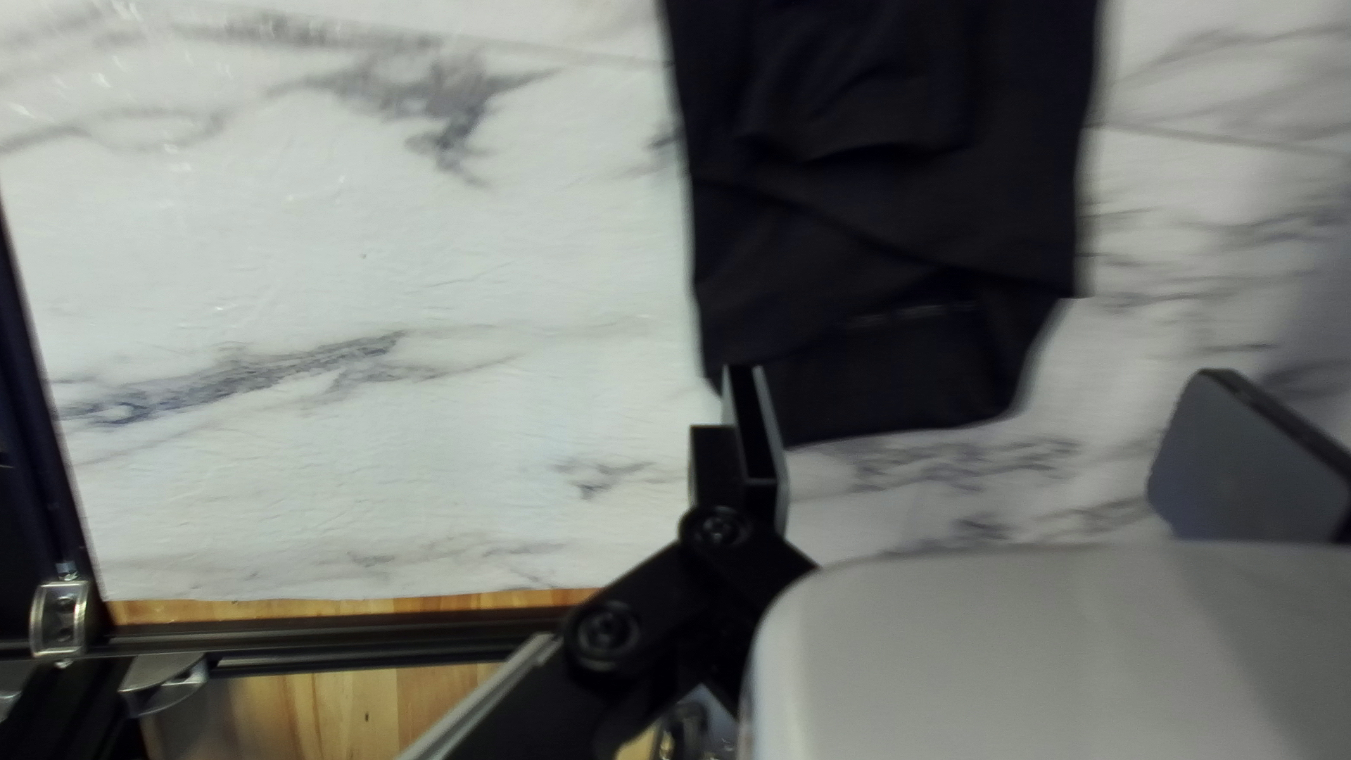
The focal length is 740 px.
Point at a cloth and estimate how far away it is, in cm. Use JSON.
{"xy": [884, 112], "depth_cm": 27.1}
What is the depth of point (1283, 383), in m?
0.44
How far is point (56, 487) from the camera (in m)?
0.33
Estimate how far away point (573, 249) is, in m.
0.32
